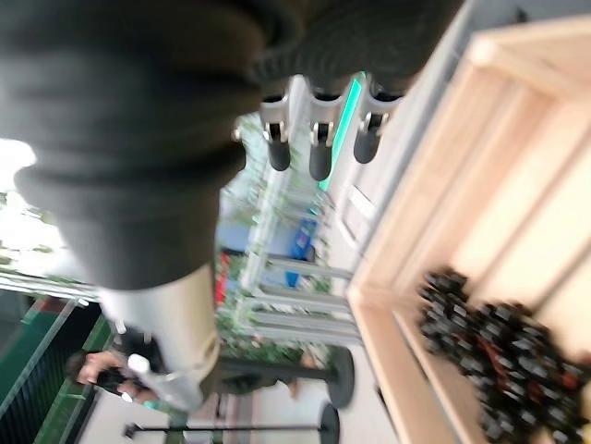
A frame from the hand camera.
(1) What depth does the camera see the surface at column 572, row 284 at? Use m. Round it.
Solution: It's roughly 0.26 m from the lens.
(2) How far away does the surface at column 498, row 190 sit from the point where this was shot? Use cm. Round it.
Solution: Maybe 34 cm.
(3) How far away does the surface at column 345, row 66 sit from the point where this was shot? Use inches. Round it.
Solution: Its depth is about 3 in.
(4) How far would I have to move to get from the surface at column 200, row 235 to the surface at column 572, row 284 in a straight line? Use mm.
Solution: Best guess: 336 mm.
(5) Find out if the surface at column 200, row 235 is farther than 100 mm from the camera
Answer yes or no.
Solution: No.
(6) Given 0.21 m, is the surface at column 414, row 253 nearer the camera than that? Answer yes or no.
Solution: No.
